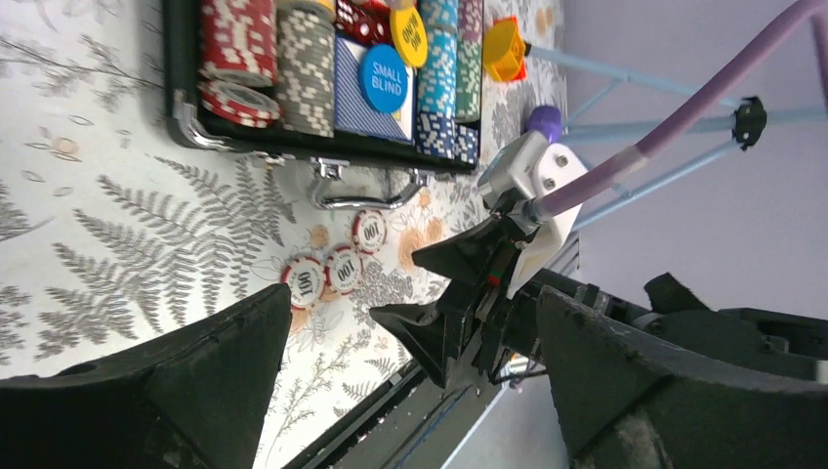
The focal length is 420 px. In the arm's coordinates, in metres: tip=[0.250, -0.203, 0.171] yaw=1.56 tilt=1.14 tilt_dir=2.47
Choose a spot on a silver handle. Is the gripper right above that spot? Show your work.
Silver handle: pixel (329, 168)
Going straight down, the gripper lands at: (192, 259)
Offset right in the picture ≈ 0.077 m
Offset up in the picture ≈ 0.057 m
Picture right, in the arm's axes = (cos(yaw), sin(yaw)) = (cos(1.56), sin(1.56)) = (0.011, 1.000)
Picture up, in the arm's axes = (-sin(yaw), cos(yaw)) = (-1.000, 0.011)
Move = offset right · picture right + offset up · picture up = 0.077 · (0.011, 1.000) + 0.057 · (-1.000, 0.011) = (-0.056, 0.078) m
New position = tip + move = (0.250, -0.203) + (-0.056, 0.078) = (0.194, -0.125) m
Distance to move = √((-0.056)² + 0.078²) = 0.096 m
Lined up (within 0.02 m)? 0.096 ≥ 0.02, so no
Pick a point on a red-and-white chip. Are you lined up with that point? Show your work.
Red-and-white chip: pixel (303, 274)
Going straight down, the gripper lands at: (192, 259)
Offset right in the picture ≈ 0.078 m
Offset up in the picture ≈ -0.017 m
Picture right, in the arm's axes = (cos(yaw), sin(yaw)) = (cos(1.56), sin(1.56)) = (0.011, 1.000)
Picture up, in the arm's axes = (-sin(yaw), cos(yaw)) = (-1.000, 0.011)
Move = offset right · picture right + offset up · picture up = 0.078 · (0.011, 1.000) + (-0.017) · (-1.000, 0.011) = (0.018, 0.078) m
New position = tip + move = (0.250, -0.203) + (0.018, 0.078) = (0.268, -0.125) m
Distance to move = √(0.018² + 0.078²) = 0.080 m
Lined up (within 0.02 m)? 0.080 ≥ 0.02, so no
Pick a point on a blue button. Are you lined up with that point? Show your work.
Blue button: pixel (384, 75)
Going straight down, the gripper lands at: (192, 259)
Offset right in the picture ≈ 0.130 m
Offset up in the picture ≈ 0.131 m
Picture right, in the arm's axes = (cos(yaw), sin(yaw)) = (cos(1.56), sin(1.56)) = (0.011, 1.000)
Picture up, in the arm's axes = (-sin(yaw), cos(yaw)) = (-1.000, 0.011)
Move = offset right · picture right + offset up · picture up = 0.130 · (0.011, 1.000) + 0.131 · (-1.000, 0.011) = (-0.130, 0.131) m
New position = tip + move = (0.250, -0.203) + (-0.130, 0.131) = (0.120, -0.072) m
Distance to move = √((-0.130)² + 0.131²) = 0.185 m
Lined up (within 0.02 m)? 0.185 ≥ 0.02, so no
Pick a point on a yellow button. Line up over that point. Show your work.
Yellow button: pixel (409, 38)
Going straight down, the gripper lands at: (192, 259)
Offset right in the picture ≈ 0.155 m
Offset up in the picture ≈ 0.166 m
Picture right, in the arm's axes = (cos(yaw), sin(yaw)) = (cos(1.56), sin(1.56)) = (0.011, 1.000)
Picture up, in the arm's axes = (-sin(yaw), cos(yaw)) = (-1.000, 0.011)
Move = offset right · picture right + offset up · picture up = 0.155 · (0.011, 1.000) + 0.166 · (-1.000, 0.011) = (-0.164, 0.157) m
New position = tip + move = (0.250, -0.203) + (-0.164, 0.157) = (0.086, -0.046) m
Distance to move = √((-0.164)² + 0.157²) = 0.227 m
Lined up before moving (within 0.02 m)? 0.227 ≥ 0.02, so no
